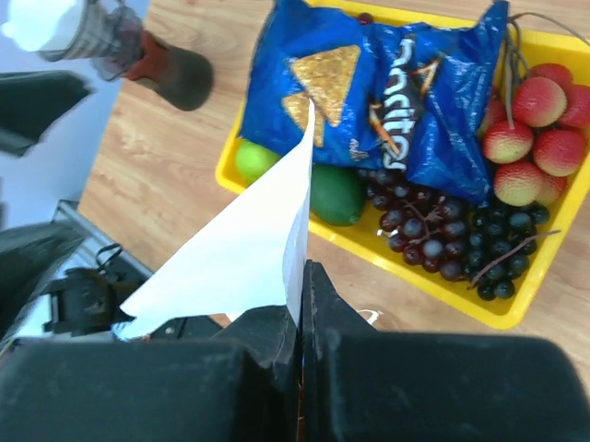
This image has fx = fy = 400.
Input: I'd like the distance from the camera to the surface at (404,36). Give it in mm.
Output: That's 366 mm.
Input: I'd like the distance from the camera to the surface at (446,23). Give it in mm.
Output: That's 364 mm.
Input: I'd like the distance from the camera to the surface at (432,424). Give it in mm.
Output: That's 29 mm.
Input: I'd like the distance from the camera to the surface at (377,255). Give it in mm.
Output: That's 385 mm.
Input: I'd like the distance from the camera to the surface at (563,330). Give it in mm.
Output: That's 355 mm.
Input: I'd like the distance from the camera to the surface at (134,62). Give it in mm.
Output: That's 501 mm.
